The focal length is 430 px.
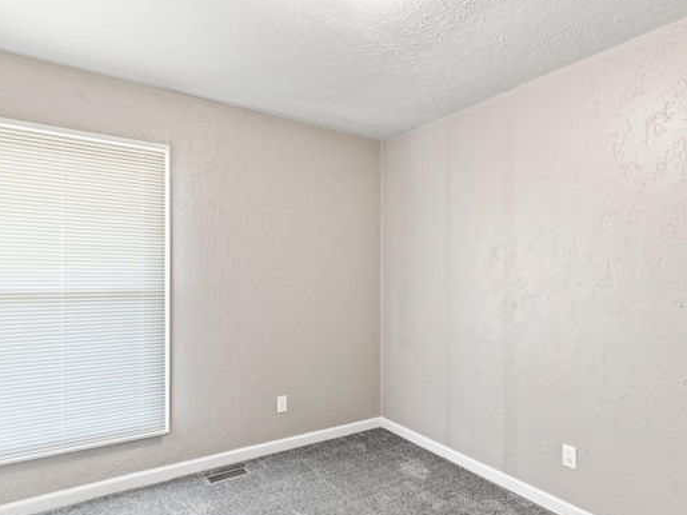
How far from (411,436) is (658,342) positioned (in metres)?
1.89

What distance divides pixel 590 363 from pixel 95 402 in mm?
2723

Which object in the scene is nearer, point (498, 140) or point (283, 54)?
point (283, 54)

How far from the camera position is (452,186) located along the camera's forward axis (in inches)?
120

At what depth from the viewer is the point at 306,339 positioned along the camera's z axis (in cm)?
326

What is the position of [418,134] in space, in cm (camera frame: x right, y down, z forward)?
(57, -94, 334)

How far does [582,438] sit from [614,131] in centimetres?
157

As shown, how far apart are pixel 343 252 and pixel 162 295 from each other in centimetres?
141

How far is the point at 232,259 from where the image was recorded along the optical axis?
115 inches

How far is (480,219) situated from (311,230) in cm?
123

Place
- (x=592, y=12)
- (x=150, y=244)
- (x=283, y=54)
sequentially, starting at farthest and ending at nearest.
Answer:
(x=150, y=244), (x=283, y=54), (x=592, y=12)

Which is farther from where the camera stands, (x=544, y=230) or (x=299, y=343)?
(x=299, y=343)

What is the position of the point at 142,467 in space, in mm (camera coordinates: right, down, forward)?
(-1222, 1274, 2582)

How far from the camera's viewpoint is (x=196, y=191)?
9.18 ft

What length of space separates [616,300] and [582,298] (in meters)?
0.17

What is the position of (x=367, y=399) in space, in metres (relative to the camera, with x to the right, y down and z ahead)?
(0.20, 1.19, 3.59)

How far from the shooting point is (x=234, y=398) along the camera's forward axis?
9.58 feet

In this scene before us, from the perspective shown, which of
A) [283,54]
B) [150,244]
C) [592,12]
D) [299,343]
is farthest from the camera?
[299,343]

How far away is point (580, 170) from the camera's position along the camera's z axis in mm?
2312

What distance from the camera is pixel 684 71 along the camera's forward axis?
194 centimetres

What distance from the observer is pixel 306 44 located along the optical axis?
214cm

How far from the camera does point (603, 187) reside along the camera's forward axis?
2212 millimetres

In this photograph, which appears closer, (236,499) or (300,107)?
(236,499)
